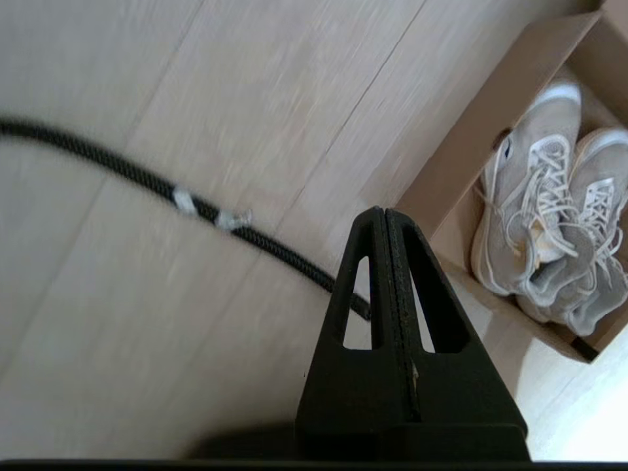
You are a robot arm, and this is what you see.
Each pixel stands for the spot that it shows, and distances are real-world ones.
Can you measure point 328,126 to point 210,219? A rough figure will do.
Straight line: 19 centimetres.
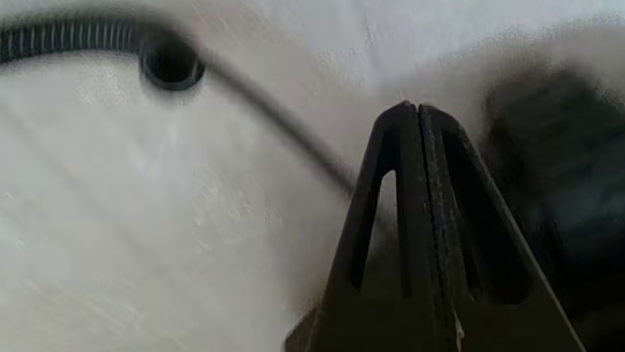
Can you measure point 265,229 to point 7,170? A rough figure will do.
Straight line: 18 centimetres.
